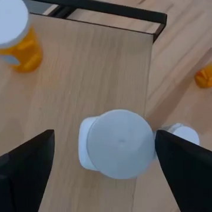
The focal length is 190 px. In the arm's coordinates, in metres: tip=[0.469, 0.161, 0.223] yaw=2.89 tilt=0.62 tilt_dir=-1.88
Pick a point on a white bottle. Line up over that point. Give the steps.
White bottle: pixel (118, 143)
Where the gripper would land: (108, 141)
Error right in the image ≈ 0.005 m
Error up in the image ≈ -0.003 m
Image right, in the arm's axes = (cos(yaw), sin(yaw)) = (cos(2.89), sin(2.89)) = (-0.969, 0.249)
Image up, in the arm's axes = (-sin(yaw), cos(yaw)) = (-0.249, -0.969)
Move = error right * image right + error up * image up = 0.005 * (-0.969, 0.249) + (-0.003) * (-0.249, -0.969) = (-0.004, 0.004) m
Target = tip + move = (0.469, 0.161) + (-0.004, 0.004) = (0.465, 0.165) m
Length of the move = sqrt((-0.004)^2 + 0.004^2) = 0.006 m
Lined up already (within 0.02 m)? 0.006 < 0.02, so yes
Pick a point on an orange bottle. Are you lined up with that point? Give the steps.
Orange bottle: pixel (6, 34)
Where the gripper would land: (108, 141)
Error right in the image ≈ -0.071 m
Error up in the image ≈ 0.077 m
Image right, in the arm's axes = (cos(yaw), sin(yaw)) = (cos(2.89), sin(2.89)) = (-0.969, 0.249)
Image up, in the arm's axes = (-sin(yaw), cos(yaw)) = (-0.249, -0.969)
Move = error right * image right + error up * image up = -0.071 * (-0.969, 0.249) + 0.077 * (-0.249, -0.969) = (0.050, -0.092) m
Target = tip + move = (0.469, 0.161) + (0.050, -0.092) = (0.519, 0.069) m
Length of the move = sqrt(0.050^2 + (-0.092)^2) = 0.105 m
Lined up (within 0.02 m)? 0.105 >= 0.02, so no
